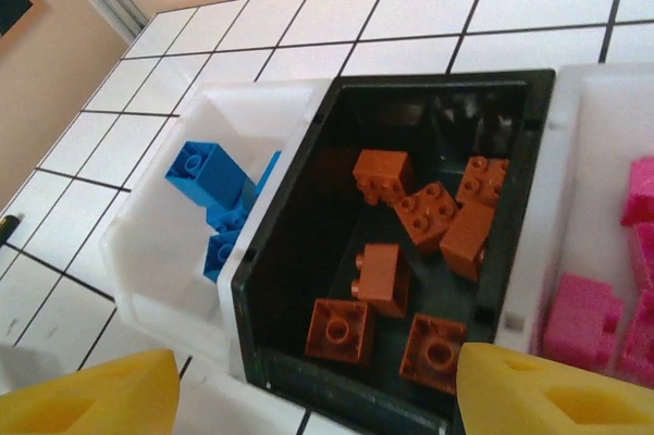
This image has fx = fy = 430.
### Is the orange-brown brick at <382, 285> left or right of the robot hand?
Right.

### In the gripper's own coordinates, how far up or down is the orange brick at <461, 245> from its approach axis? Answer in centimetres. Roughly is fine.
Down 4 centimetres.

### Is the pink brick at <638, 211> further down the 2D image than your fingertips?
No.

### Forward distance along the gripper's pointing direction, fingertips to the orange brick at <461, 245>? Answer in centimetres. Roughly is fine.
12 centimetres.

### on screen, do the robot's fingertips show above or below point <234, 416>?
Above.

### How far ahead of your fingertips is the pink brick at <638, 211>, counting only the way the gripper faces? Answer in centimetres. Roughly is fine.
11 centimetres.

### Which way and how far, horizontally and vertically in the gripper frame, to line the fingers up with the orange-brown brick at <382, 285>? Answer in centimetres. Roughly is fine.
Right 4 centimetres, down 6 centimetres.

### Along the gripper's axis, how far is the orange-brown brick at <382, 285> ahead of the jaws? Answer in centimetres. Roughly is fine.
12 centimetres.

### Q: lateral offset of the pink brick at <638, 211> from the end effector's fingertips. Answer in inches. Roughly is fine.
Right 6 inches.

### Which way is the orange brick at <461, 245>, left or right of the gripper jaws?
Right.

